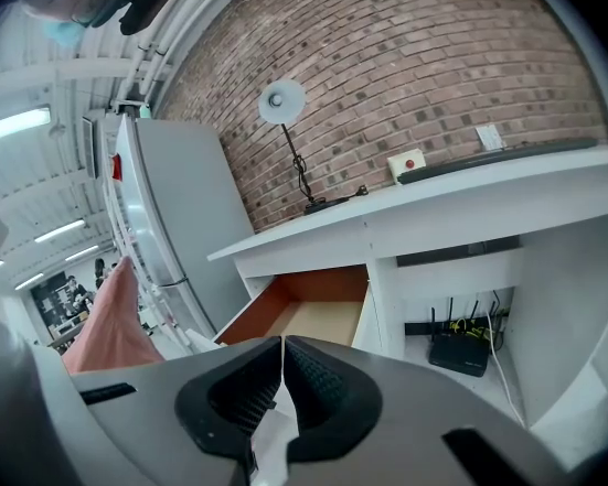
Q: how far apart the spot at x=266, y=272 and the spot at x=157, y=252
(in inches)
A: 21.4 in.
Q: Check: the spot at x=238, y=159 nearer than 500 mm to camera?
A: No.
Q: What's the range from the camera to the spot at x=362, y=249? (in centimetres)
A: 23.5 cm.
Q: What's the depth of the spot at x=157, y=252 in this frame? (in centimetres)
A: 53.3 cm.
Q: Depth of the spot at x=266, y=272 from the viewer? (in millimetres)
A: 344 mm.
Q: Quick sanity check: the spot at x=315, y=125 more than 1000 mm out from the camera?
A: No.
